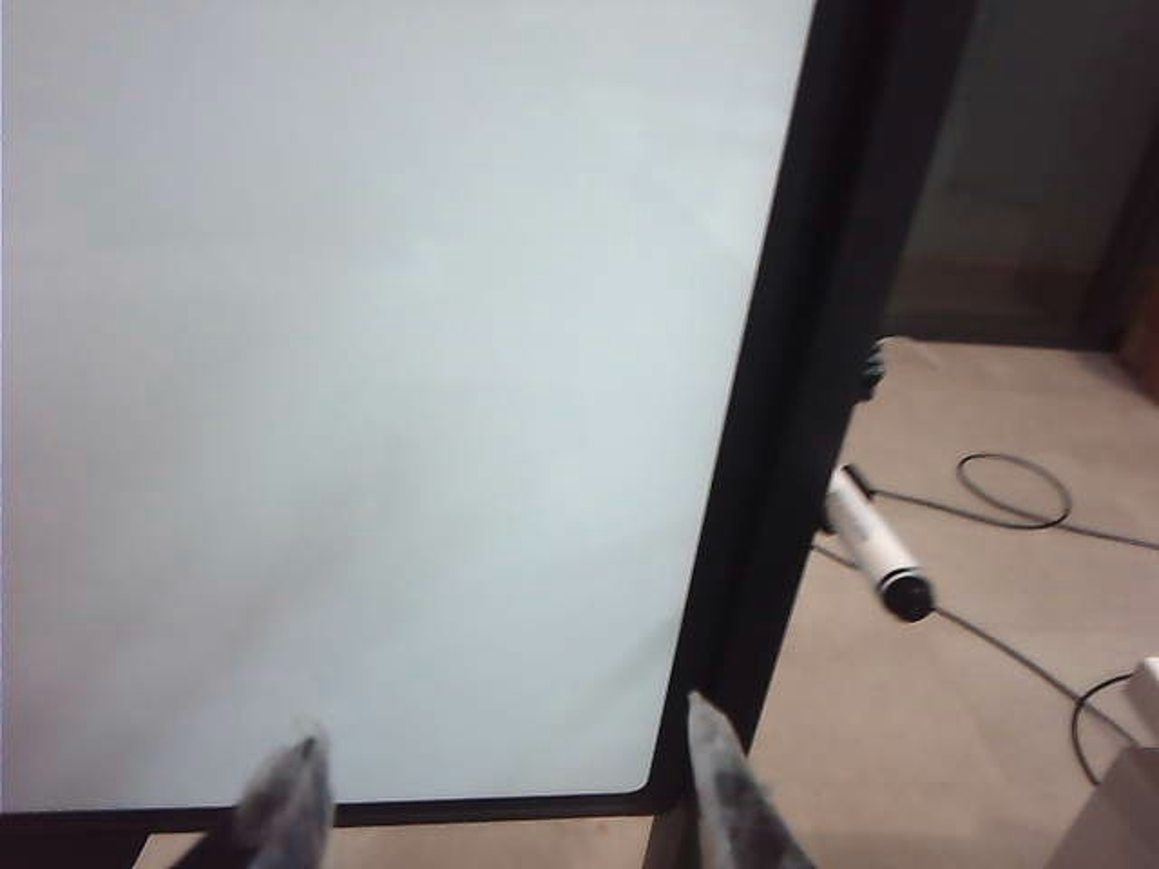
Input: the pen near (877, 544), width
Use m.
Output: 0.016 meters or so.
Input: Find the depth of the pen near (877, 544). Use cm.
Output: About 25.6 centimeters.
